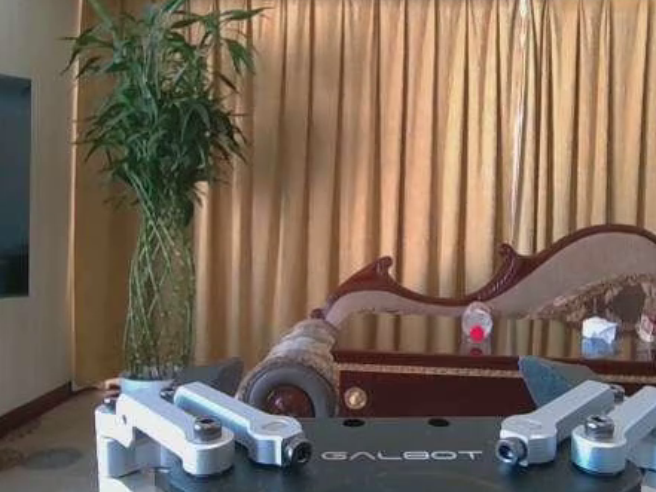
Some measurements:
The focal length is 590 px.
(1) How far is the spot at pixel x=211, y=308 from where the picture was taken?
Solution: 340 centimetres
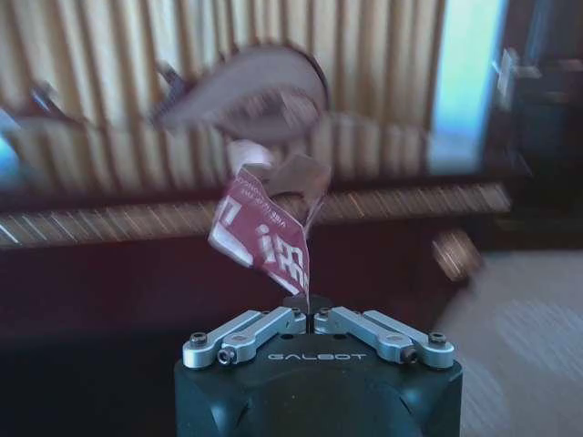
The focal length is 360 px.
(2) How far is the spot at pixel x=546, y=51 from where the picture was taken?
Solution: 158 centimetres
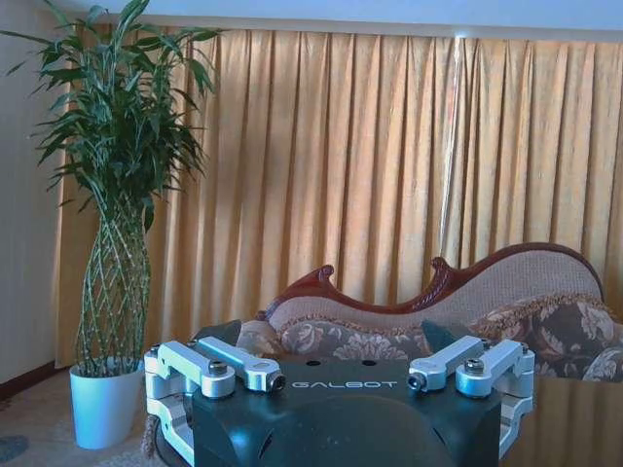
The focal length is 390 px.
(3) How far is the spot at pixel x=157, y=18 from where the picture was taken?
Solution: 235 centimetres
